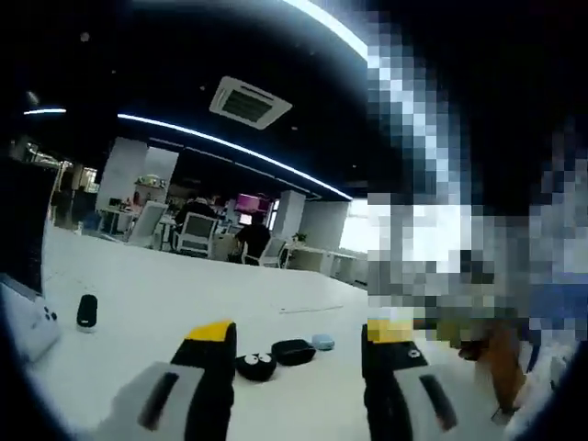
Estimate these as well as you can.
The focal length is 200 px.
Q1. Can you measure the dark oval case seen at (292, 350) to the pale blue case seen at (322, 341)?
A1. Somewhere around 10 cm.

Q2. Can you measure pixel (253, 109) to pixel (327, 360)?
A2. Somewhere around 266 cm.

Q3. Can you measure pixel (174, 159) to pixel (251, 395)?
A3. Somewhere around 417 cm.

